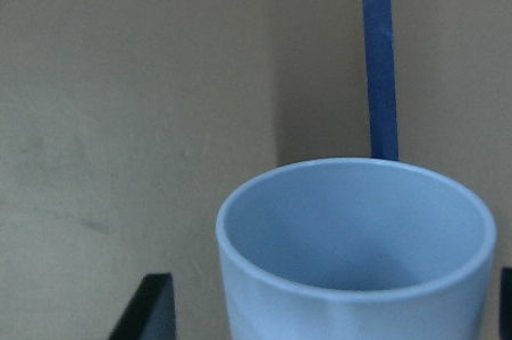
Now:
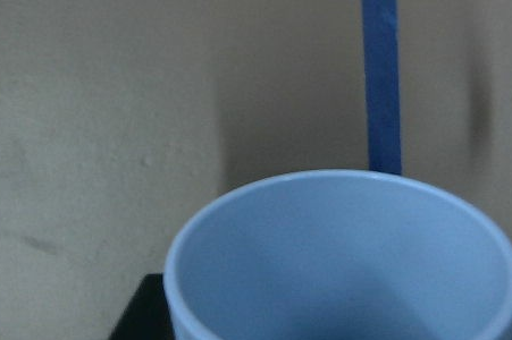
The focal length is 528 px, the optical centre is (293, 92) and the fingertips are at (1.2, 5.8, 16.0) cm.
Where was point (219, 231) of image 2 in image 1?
[252, 207]
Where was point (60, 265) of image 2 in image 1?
[111, 243]
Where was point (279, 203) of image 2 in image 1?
[298, 185]
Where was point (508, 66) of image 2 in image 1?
[483, 69]
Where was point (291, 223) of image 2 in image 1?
[310, 201]
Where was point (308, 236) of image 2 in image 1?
[324, 212]
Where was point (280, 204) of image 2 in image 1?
[299, 186]
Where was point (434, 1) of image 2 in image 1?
[422, 17]
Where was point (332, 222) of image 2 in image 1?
[343, 201]
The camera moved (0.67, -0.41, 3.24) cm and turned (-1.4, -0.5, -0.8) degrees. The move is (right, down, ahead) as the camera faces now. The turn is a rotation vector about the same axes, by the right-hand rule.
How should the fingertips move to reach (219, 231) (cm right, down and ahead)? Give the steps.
In image 1: (252, 207)
Lens distortion: small
Corrected for the turn = (252, 207) rotated by (1.4, 0.5, 0.8) degrees = (255, 193)
Disparity in y = 193 - 231 = -38 px
Pixels from centre = 193 - 92 = 101 px
Depth = (focal length * move down - pixels from centre * move ahead) / disparity = (528 * (-0.41) - 101 * 3.24) / (-38) = (-216.48 - 327.24) / (-38) = -543.72 / (-38) = 14.3 cm
Right of the camera = (x - centre x) * depth / focal length = (219 - 293) * 14.3 / 528 = -2.0 cm
Down from the camera = (y - centre y) * depth / focal length = (231 - 92) * 14.3 / 528 = 3.8 cm
From the fingertips = (right, down, depth) - fingertips = (-2.0, 3.8, 14.3) - (1.2, 5.8, 16.0) = (-3.2, -2.0, -1.7) cm
Between the fingers? no
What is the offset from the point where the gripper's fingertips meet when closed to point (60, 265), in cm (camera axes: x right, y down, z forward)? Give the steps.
In image 1: (111, 243)
Lens distortion: small
Corrected for the turn = (111, 243) rotated by (1.4, 0.5, 0.8) degrees = (115, 226)
Disparity in x = 115 - 60 = 55 px
Pixels from centre = 115 - 293 = -178 px
Depth = (focal length * move right - pixels from centre * move ahead) / disparity = (528 * 0.67 - (-178) * 3.24) / 55 = (353.76 - (-576.72)) / 55 = 930.48 / 55 = 16.9 cm
Right of the camera = (x - centre x) * depth / focal length = (60 - 293) * 16.9 / 528 = -7.5 cm
Down from the camera = (y - centre y) * depth / focal length = (265 - 92) * 16.9 / 528 = 5.5 cm
From the fingertips = (right, down, depth) - fingertips = (-7.5, 5.5, 16.9) - (1.2, 5.8, 16.0) = (-8.7, -0.3, 0.9) cm
Between the fingers? no
